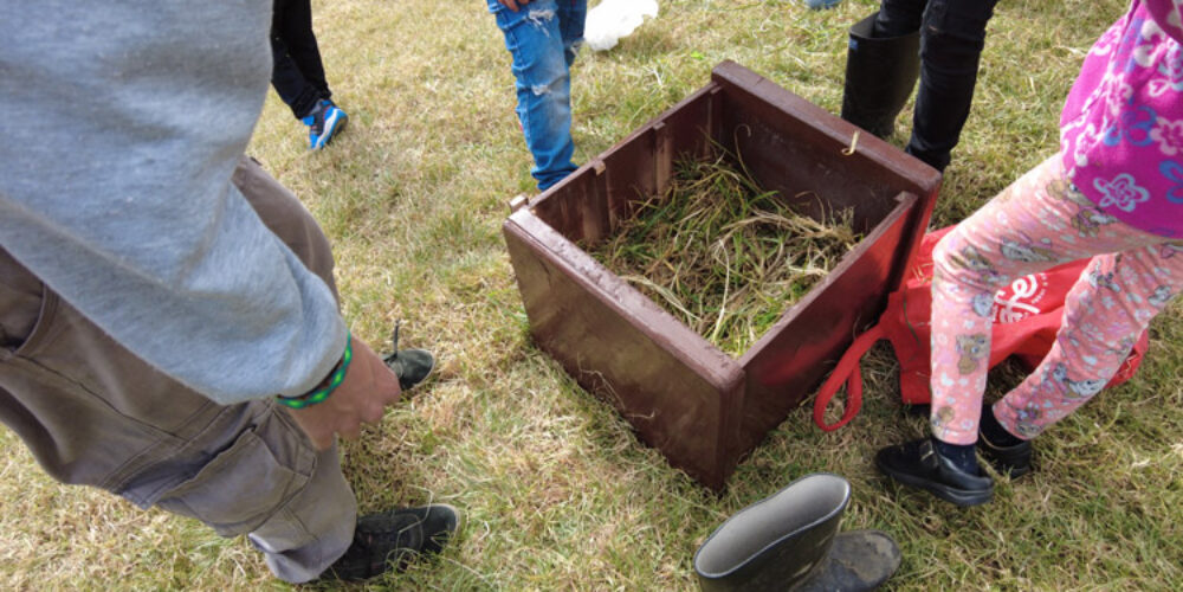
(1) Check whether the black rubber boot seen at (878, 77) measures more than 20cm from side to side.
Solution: No
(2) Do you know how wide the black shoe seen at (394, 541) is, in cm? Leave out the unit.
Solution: 9.1
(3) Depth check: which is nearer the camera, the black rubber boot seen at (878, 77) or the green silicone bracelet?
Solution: green silicone bracelet
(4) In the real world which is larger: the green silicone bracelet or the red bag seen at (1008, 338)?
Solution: red bag
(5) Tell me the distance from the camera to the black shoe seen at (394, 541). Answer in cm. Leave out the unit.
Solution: 119.4
